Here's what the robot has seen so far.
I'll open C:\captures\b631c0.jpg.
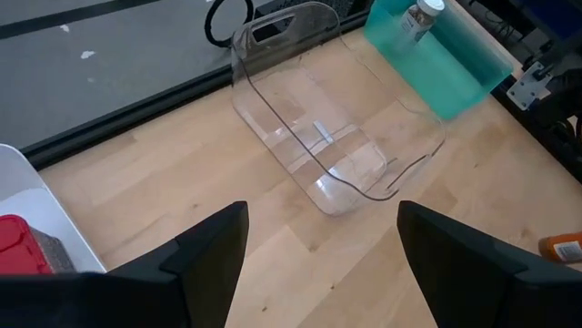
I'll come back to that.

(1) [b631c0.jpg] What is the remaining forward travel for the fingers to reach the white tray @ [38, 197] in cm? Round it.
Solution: Along where the gripper points, the separation between its tips and the white tray @ [38, 197] is 17cm.
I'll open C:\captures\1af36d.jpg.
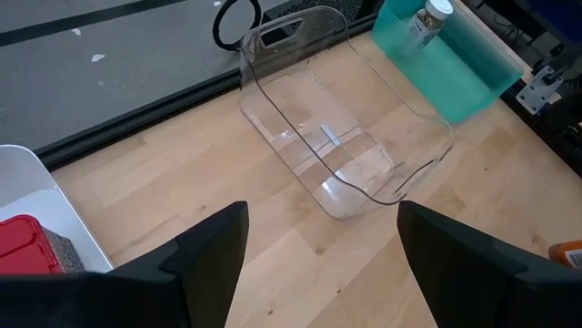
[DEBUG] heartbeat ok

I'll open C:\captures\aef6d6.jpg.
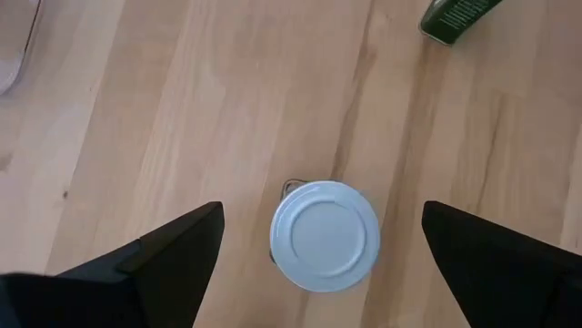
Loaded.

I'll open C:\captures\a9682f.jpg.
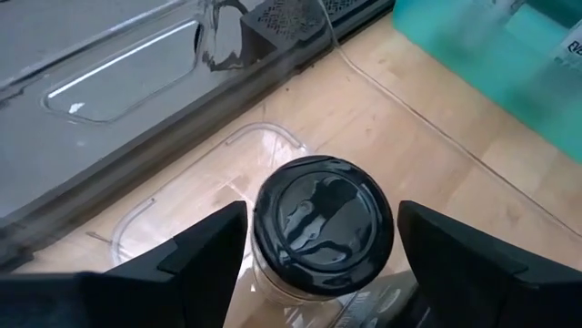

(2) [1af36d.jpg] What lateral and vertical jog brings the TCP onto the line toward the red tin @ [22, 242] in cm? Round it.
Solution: The in-plane displacement between the gripper axis and the red tin @ [22, 242] amounts to 21cm to the left and 7cm down.
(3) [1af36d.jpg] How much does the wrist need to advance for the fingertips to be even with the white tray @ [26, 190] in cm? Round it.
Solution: The forward offset of the white tray @ [26, 190] from the gripper's fingertips along the tool axis is 17cm.
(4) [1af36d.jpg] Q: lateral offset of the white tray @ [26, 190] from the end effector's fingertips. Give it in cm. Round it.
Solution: For the fingers to line up with the white tray @ [26, 190], the hand should shift 28cm to the left.
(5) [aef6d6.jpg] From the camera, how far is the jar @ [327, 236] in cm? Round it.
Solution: Seen from the camera, the jar @ [327, 236] lies at a depth of 12cm.
